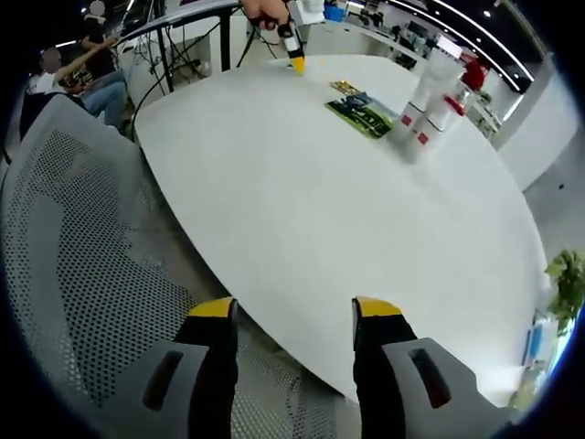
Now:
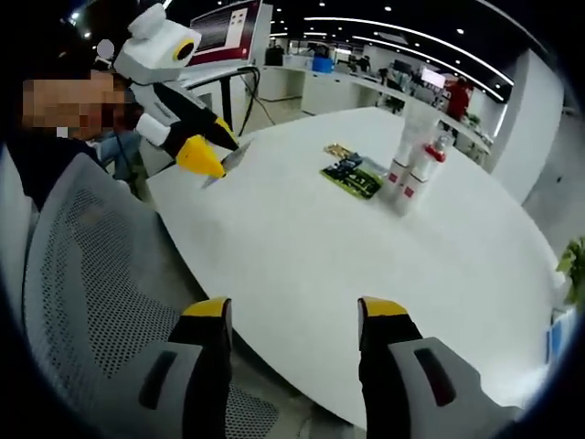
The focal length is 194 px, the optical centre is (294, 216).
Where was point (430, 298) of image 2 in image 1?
[436, 258]
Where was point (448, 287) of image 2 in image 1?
[453, 250]
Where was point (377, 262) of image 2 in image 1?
[384, 207]
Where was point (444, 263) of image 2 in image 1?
[451, 224]
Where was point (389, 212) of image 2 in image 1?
[399, 157]
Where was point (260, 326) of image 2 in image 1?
[249, 274]
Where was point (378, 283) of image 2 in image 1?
[385, 232]
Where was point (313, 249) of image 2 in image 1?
[315, 184]
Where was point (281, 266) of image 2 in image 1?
[276, 201]
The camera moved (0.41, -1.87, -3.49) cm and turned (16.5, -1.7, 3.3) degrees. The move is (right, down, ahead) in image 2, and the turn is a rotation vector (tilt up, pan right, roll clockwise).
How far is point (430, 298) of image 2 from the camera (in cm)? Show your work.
In image 1: (436, 258)
Lens distortion: too large to triangulate
Depth by eye ~ 21.0 cm
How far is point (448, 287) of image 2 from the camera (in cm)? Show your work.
In image 1: (453, 250)
Lens distortion: too large to triangulate
Depth by eye ~ 22.0 cm
